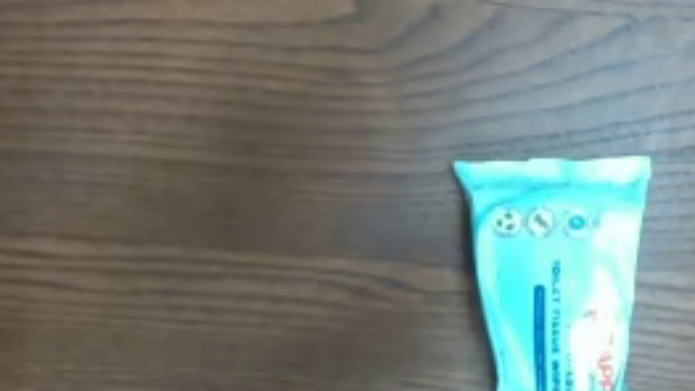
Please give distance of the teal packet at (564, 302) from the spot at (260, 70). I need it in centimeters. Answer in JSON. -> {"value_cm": 17.6}
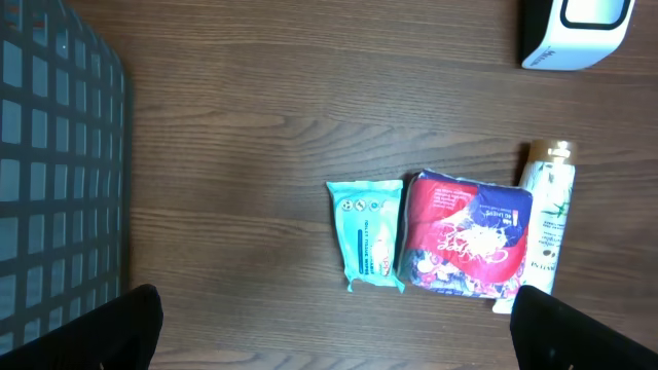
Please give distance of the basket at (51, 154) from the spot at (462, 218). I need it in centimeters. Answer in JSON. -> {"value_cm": 36.3}
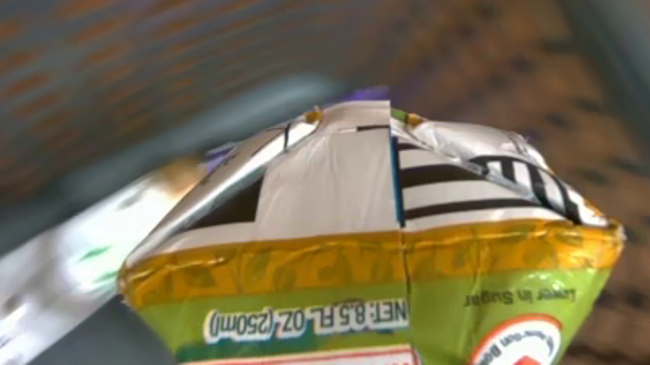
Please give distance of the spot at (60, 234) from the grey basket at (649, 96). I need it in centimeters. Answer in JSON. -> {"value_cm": 34.7}
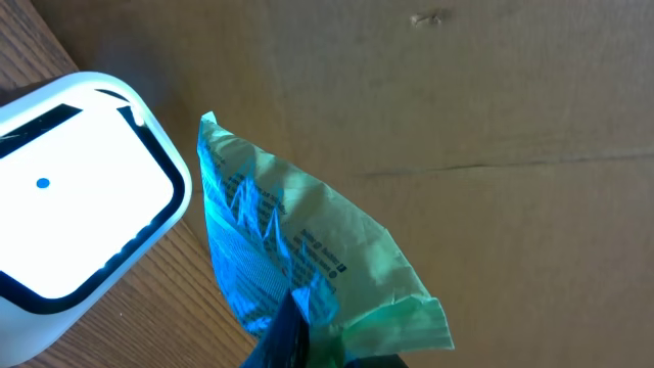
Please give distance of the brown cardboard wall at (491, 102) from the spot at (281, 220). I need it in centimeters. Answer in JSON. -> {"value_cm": 16.7}
